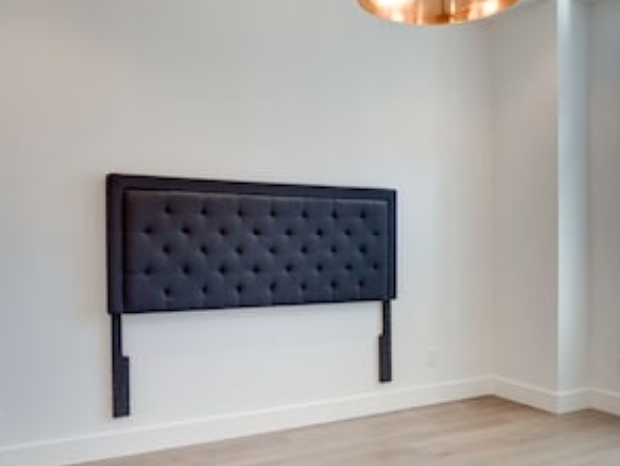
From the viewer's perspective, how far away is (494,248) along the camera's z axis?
461 cm

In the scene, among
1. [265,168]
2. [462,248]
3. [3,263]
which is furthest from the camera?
[462,248]

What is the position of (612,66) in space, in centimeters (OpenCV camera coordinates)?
(209, -114, 406)

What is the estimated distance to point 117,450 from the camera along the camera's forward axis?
3428 millimetres

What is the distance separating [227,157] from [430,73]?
5.57 ft

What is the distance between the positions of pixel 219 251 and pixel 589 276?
2.59 metres

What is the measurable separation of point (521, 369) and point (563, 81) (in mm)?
2078

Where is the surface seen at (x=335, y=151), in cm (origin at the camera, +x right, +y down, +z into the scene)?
(18, -54, 406)

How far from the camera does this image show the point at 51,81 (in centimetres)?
334

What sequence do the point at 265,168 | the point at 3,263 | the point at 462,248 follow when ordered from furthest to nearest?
the point at 462,248 > the point at 265,168 > the point at 3,263

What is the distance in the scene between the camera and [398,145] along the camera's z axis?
4.30 meters

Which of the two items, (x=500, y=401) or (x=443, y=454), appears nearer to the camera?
(x=443, y=454)

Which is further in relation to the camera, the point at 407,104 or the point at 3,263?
the point at 407,104

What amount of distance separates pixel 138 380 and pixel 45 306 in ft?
2.08

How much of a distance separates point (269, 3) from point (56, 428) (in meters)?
2.75

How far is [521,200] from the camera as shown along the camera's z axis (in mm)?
4362

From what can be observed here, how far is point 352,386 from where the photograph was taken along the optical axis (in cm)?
408

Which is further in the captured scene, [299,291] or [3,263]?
[299,291]

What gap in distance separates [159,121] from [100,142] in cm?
34

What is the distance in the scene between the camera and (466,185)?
4.54 m

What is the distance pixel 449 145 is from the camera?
4.48m

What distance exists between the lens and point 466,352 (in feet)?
14.8

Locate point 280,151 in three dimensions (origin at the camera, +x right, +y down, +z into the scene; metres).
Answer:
(-0.17, -0.51, 3.88)
